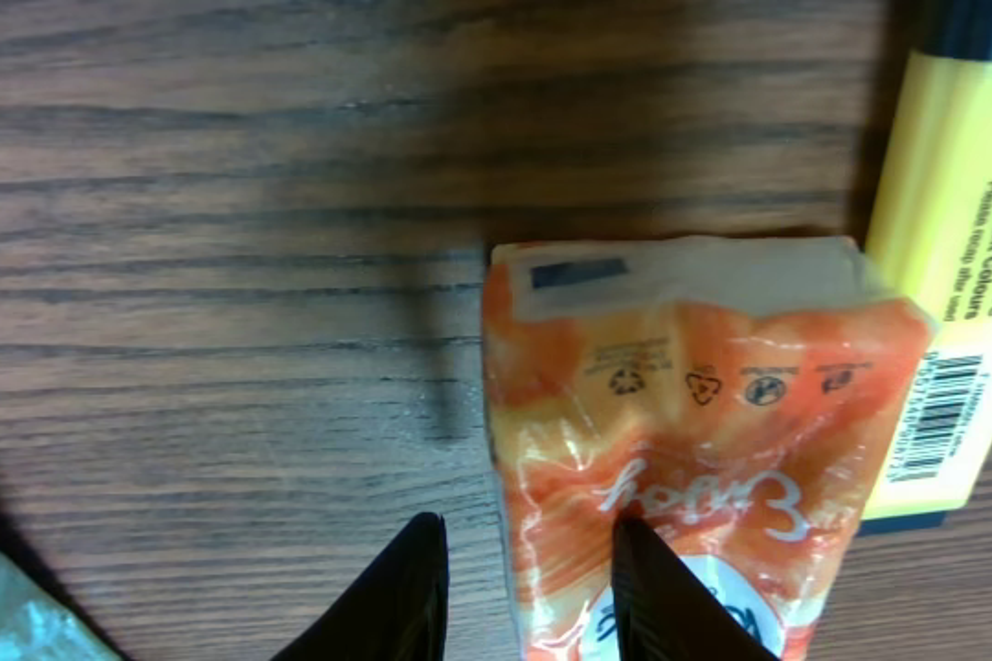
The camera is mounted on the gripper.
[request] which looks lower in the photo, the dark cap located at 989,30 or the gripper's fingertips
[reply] The gripper's fingertips.
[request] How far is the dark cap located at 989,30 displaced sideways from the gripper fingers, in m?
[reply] Right: 0.047 meters.
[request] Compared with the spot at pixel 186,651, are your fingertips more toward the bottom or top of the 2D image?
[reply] Top.
